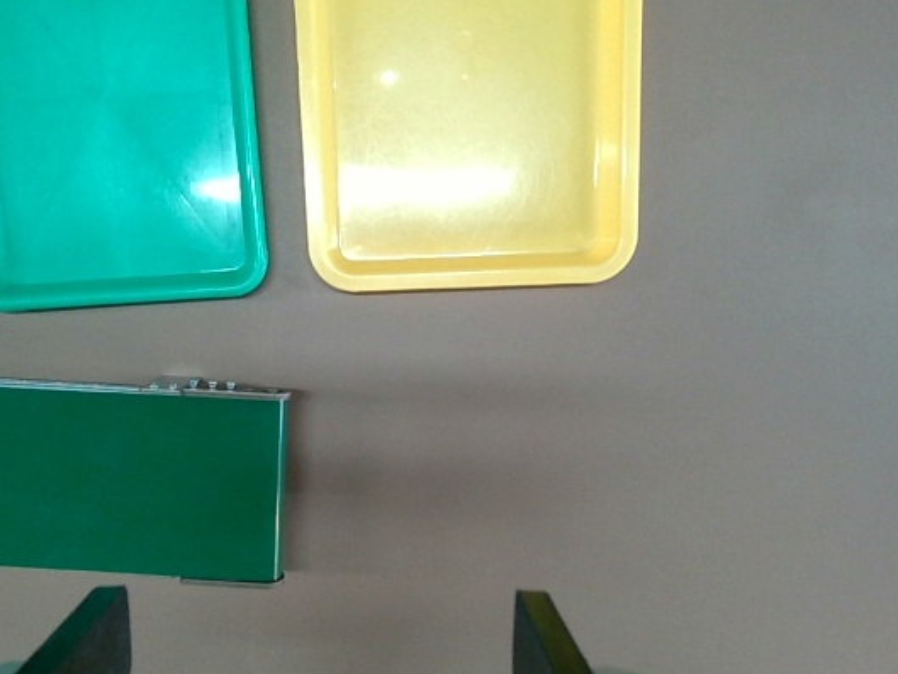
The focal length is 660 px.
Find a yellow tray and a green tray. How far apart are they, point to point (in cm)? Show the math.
Yellow tray: at (471, 84), depth ≈ 53.1 cm
Green tray: at (92, 80), depth ≈ 53.3 cm
Difference in the image plane ≈ 30.9 cm
Depth difference = 53.3 − 53.1 = 0.2 cm
Distance = √(difference in the image plane² + depth difference²) = √(30.9² + 0.2²) = 30.9 cm
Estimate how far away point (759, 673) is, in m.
0.608
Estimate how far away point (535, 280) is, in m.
0.534
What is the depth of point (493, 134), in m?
0.538
